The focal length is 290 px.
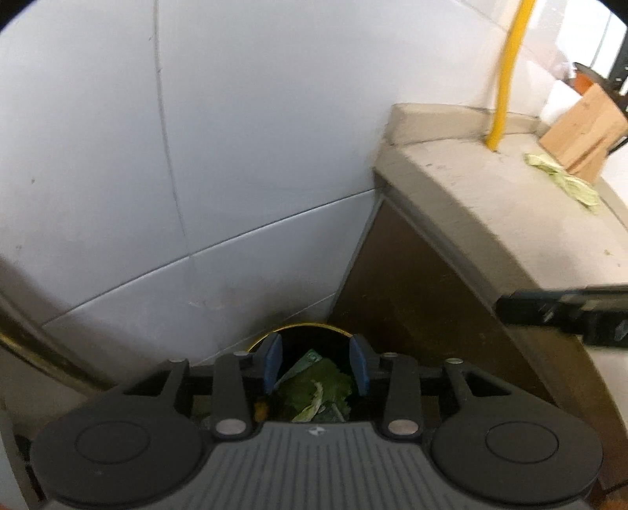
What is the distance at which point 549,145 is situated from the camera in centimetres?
42.5

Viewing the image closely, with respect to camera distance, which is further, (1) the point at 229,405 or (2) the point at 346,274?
(2) the point at 346,274

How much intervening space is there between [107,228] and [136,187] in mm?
40

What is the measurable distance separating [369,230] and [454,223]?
0.155 metres

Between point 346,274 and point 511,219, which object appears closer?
point 511,219

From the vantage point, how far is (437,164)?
25.7cm

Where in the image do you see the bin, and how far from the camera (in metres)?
(310,334), 0.459 metres

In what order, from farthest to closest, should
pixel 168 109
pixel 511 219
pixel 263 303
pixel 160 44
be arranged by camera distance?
pixel 263 303
pixel 511 219
pixel 168 109
pixel 160 44

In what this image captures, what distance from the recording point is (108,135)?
12.8 cm

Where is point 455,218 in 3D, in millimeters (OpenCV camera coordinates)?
(127, -46, 239)

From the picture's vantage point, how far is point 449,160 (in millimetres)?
269

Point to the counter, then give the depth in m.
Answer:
[491,220], 0.221 m

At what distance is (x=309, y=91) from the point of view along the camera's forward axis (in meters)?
0.185

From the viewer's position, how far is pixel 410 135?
0.860ft

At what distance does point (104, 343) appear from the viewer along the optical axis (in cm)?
25.6

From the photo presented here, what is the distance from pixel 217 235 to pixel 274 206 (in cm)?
5.8

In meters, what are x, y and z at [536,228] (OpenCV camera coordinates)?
(0.228, -0.042, 0.234)

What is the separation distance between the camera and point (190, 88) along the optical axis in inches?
5.43

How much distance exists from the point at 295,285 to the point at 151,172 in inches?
10.50
